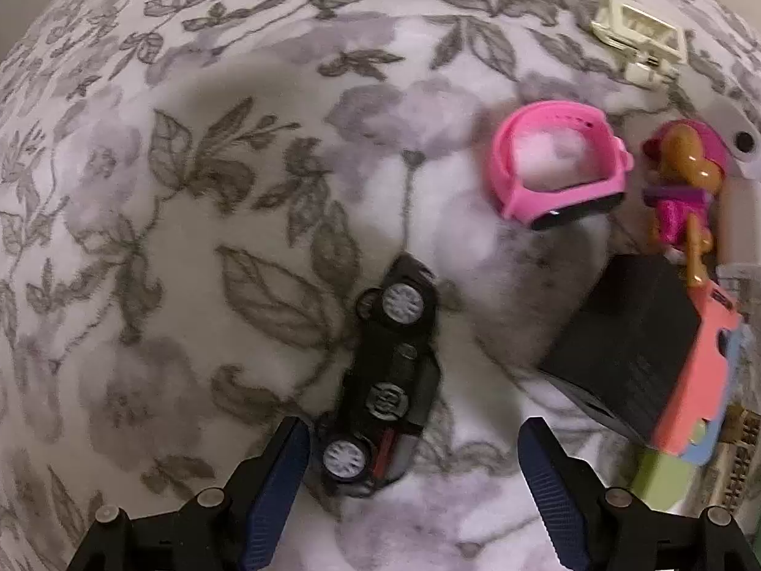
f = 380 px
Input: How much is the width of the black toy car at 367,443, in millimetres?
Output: 25 mm
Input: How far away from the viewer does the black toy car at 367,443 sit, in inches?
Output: 3.9 in
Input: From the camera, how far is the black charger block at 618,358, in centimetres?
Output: 9.5 cm
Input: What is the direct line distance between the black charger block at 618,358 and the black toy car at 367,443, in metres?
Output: 0.074 m
